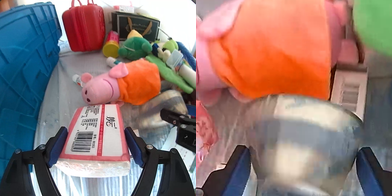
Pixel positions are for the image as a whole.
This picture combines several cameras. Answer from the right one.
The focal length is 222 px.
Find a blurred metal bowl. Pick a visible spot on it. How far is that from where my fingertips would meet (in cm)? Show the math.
Where the fingertips would meet: pixel (304, 153), depth ≈ 12.9 cm
Blurred metal bowl: pixel (302, 142), depth ≈ 9.4 cm
Ahead = object depth − fingertip depth = 9.4 − 12.9 = -3.5 cm
Right of the fingertips ≈ -0.1 cm
Down from the fingertips ≈ -1.5 cm
Distance = √(ahead² + right² + down²) = √((-3.5)² + (-0.1)² + (-1.5)²) = 3.8 cm
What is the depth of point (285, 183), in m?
0.09
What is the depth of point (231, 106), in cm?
22.6
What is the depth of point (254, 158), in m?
0.11
